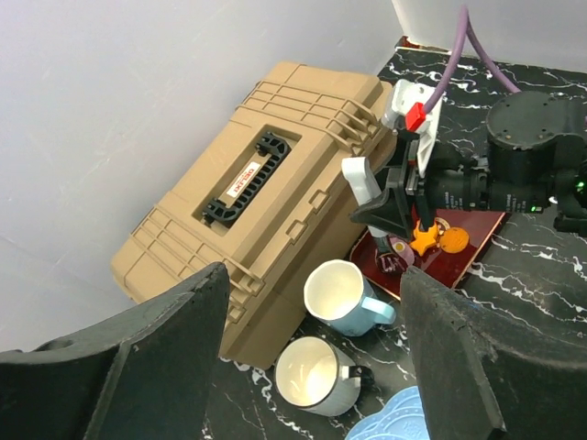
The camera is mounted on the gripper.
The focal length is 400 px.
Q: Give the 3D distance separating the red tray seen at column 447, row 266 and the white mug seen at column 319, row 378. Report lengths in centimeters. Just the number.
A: 24.4
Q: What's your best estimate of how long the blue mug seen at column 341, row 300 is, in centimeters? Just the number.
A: 11.0
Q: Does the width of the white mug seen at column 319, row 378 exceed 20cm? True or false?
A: false
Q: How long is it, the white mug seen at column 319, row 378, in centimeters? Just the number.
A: 11.8
